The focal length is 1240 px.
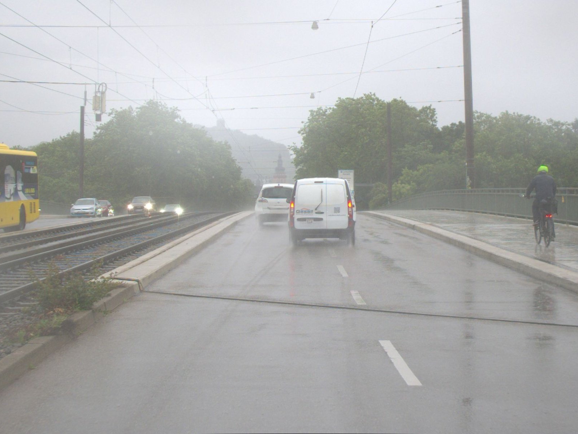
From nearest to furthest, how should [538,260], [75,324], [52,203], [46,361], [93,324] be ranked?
[46,361], [75,324], [93,324], [538,260], [52,203]

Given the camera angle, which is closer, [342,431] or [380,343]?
[342,431]

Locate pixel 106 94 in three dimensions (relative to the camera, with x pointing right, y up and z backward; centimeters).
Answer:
(-971, 647, -6584)

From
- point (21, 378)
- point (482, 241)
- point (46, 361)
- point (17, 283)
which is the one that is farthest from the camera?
point (482, 241)

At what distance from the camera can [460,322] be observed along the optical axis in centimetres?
1523

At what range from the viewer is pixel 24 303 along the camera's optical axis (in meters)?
16.2

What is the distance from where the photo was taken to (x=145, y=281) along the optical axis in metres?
19.2

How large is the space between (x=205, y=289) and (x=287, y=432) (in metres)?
11.8

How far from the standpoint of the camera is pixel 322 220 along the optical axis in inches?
1237

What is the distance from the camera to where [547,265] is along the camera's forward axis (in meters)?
22.8

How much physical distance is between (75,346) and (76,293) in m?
2.28

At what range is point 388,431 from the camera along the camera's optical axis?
27.0 feet

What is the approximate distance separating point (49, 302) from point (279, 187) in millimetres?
32199

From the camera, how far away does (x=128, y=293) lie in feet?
56.0

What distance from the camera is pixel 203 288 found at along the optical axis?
1972cm

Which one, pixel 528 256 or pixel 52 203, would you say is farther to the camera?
pixel 52 203

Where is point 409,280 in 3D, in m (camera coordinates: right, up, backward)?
(2.10, -1.10, -21.60)

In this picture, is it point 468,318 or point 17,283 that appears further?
point 17,283

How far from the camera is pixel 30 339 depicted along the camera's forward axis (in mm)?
11671

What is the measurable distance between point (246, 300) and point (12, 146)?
2865 centimetres

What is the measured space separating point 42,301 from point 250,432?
682 centimetres

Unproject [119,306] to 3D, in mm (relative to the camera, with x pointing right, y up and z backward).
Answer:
(-2134, -1120, -15624)

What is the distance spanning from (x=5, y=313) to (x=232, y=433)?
7990mm
